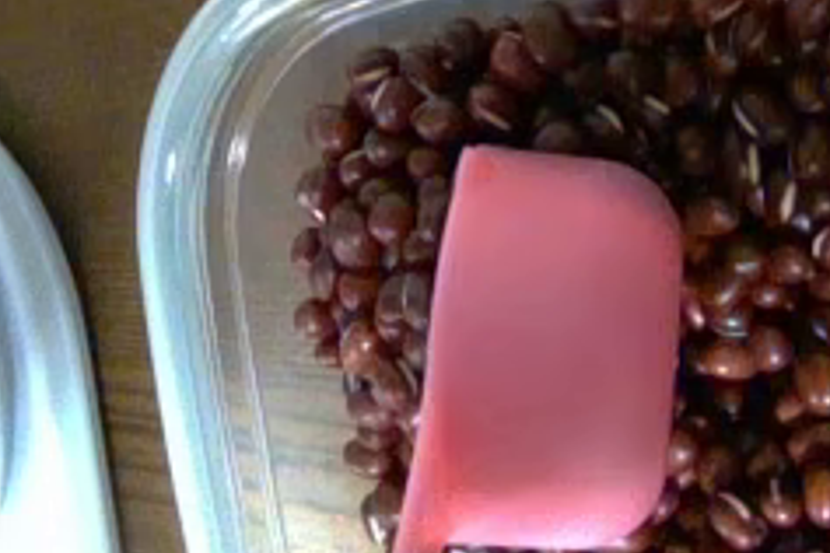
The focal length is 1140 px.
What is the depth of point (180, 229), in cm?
15.1
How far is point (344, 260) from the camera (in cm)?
15.6
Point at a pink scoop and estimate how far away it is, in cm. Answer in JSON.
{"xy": [548, 404], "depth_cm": 11.6}
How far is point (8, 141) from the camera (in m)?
0.32
